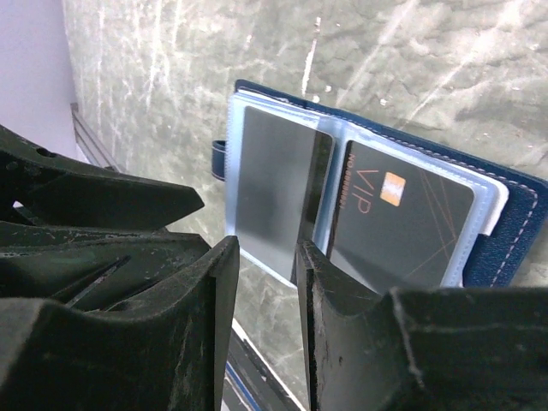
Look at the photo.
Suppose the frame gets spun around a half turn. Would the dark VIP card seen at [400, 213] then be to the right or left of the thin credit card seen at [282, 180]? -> left
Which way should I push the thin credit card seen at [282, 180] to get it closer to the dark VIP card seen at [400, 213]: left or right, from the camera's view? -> right
